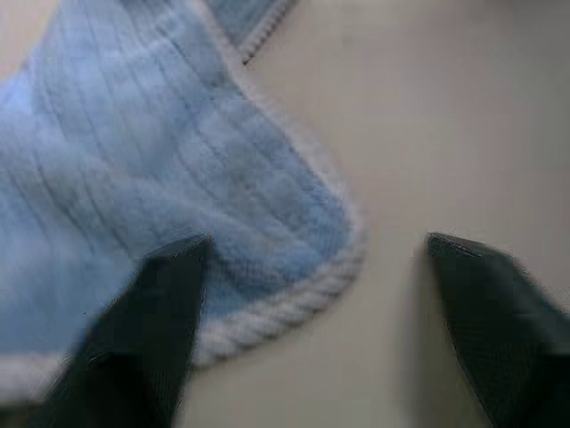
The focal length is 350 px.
Depth to the spot at column 200, row 290, please. Answer in a sentence. Looking through the camera, the spot at column 200, row 290 is about 9.3 cm away.
What distance is the spot at column 15, row 200 from the camera at? Answer in a sentence. The estimated depth of the spot at column 15, row 200 from the camera is 10.7 cm.
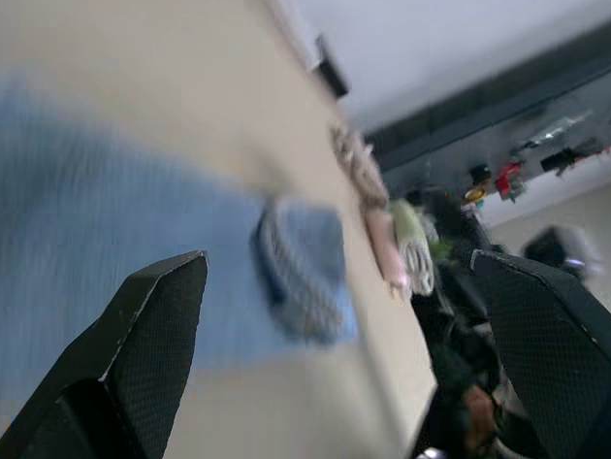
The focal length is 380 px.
Depth to the spot at column 53, row 125, please. Answer in a sentence. Looking through the camera, the spot at column 53, row 125 is about 13.9 cm away.
What distance is the spot at column 84, row 308 from the camera at? Answer in a sentence. The estimated depth of the spot at column 84, row 308 from the camera is 12.9 cm.
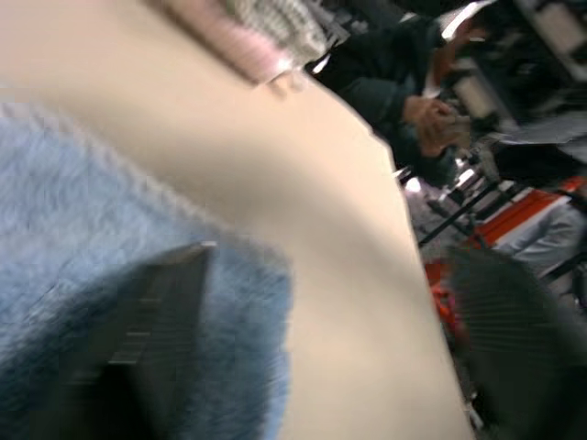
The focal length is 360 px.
Depth to the spot at column 179, row 277, please. Answer in a sentence. Looking through the camera, the spot at column 179, row 277 is about 7.6 cm away.
What distance is the spot at column 235, row 385 from the camera at? Answer in a sentence. The estimated depth of the spot at column 235, row 385 from the camera is 9.7 cm.
